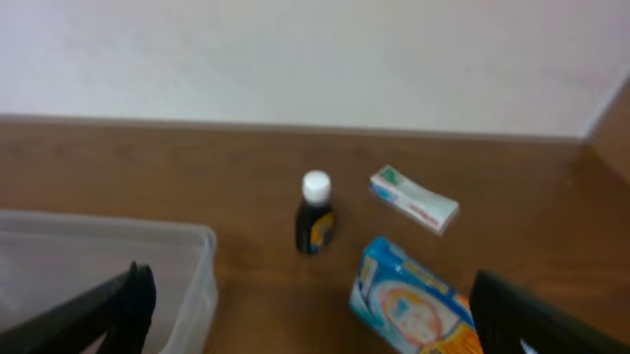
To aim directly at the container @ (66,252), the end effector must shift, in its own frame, down.
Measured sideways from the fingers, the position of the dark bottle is 3 millimetres to the right.
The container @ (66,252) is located 365 millimetres from the end effector's fingertips.
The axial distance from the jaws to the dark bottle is 241 millimetres.
